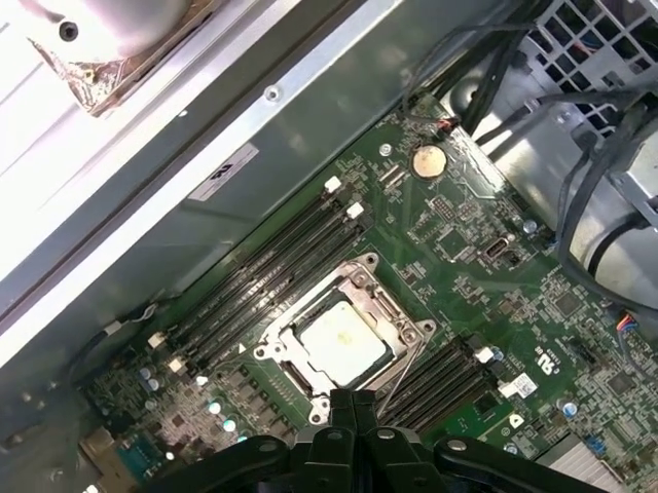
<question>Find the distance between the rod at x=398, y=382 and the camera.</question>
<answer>25.8 cm</answer>
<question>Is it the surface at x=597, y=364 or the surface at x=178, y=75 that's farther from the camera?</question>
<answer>The surface at x=178, y=75</answer>
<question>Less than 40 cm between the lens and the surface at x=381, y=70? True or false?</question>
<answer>True</answer>
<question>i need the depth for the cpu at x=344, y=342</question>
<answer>25.4 cm</answer>
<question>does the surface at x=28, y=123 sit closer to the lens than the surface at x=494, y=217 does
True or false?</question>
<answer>False</answer>
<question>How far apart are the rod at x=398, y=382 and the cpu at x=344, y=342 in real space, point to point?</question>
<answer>4.3 cm</answer>
